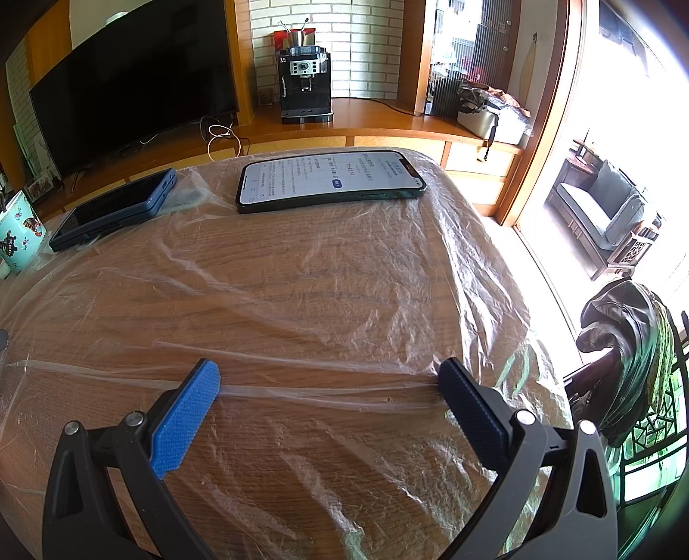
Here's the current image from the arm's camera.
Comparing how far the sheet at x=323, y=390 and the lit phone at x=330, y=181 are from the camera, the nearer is the sheet.
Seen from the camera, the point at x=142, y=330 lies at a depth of 11.9 cm.
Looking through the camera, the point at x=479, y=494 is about 7.3 cm away.
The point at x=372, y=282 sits 13.8 cm from the camera.
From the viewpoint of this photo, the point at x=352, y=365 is 11.2 cm away.
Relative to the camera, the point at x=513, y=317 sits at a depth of 12.4 cm.
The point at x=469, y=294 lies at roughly 13.4 cm from the camera.
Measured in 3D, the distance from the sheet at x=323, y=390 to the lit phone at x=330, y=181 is 14.5 cm.
